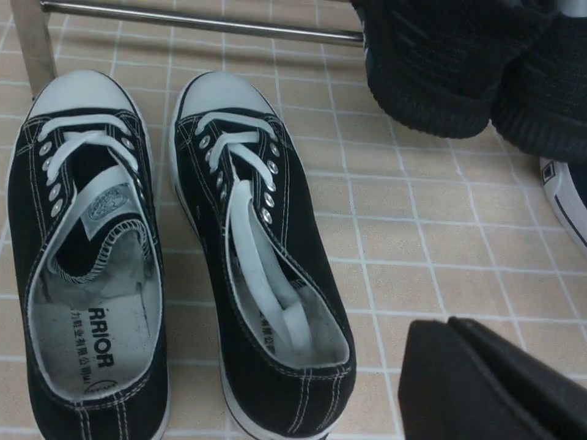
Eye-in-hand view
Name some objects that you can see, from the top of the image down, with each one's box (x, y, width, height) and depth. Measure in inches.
- black shoe: [352, 0, 202, 138]; 13.5 in
- metal shoe rack: [10, 0, 353, 96]; 14.5 in
- black canvas sneaker: [8, 71, 161, 369]; 10.8 in
- black canvas sneaker: [170, 72, 186, 368]; 9.5 in

